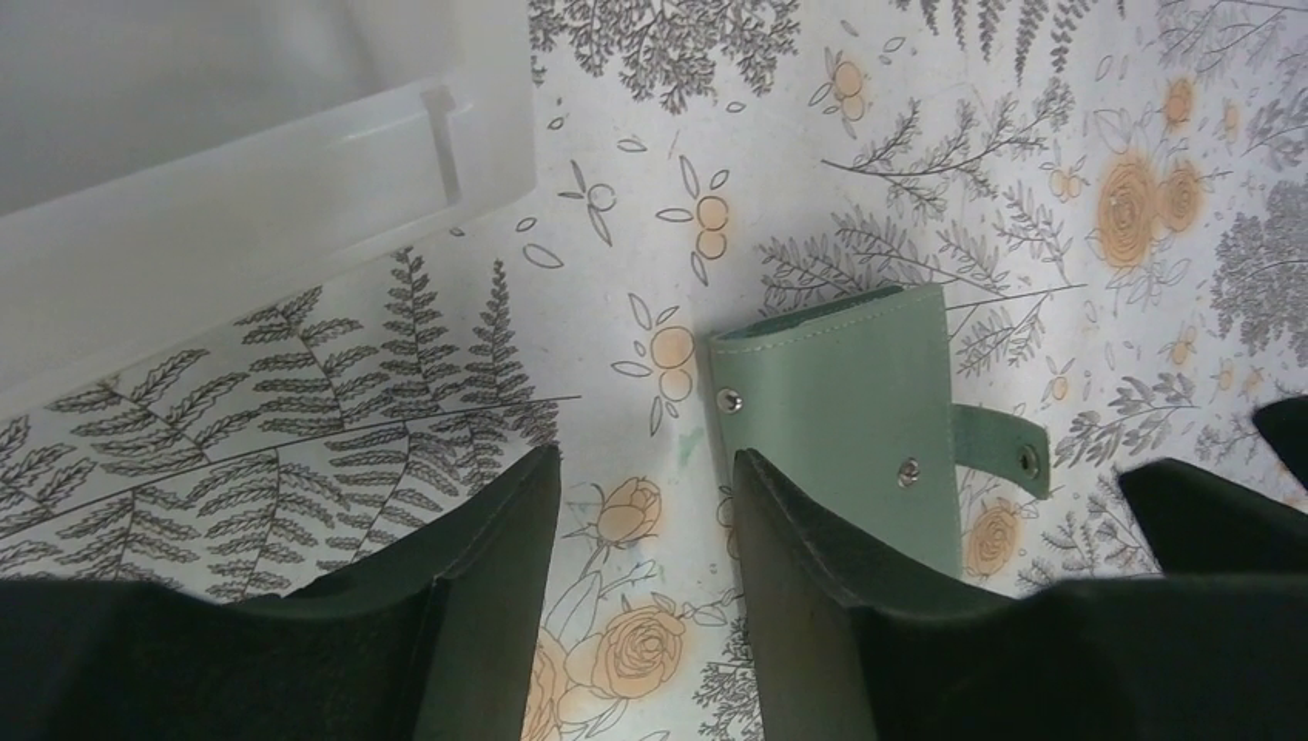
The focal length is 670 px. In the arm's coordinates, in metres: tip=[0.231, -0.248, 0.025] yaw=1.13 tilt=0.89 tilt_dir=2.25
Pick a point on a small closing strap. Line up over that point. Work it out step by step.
Small closing strap: at (1001, 443)
Going straight down, the gripper lands at: (609, 444)
Error right in the image: about 0.115 m
Error up in the image: about -0.005 m
Image right, in the arm's axes = (cos(yaw), sin(yaw)) = (cos(1.13), sin(1.13)) = (0.427, 0.904)
Image up, in the arm's axes = (-sin(yaw), cos(yaw)) = (-0.904, 0.427)
Move = error right * image right + error up * image up = 0.115 * (0.427, 0.904) + (-0.005) * (-0.904, 0.427) = (0.054, 0.102) m
New position = tip + move = (0.231, -0.248) + (0.054, 0.102) = (0.285, -0.146) m
Distance to move = sqrt(0.054^2 + 0.102^2) = 0.115 m
Already lined up (within 0.02 m)? 0.115 >= 0.02, so no
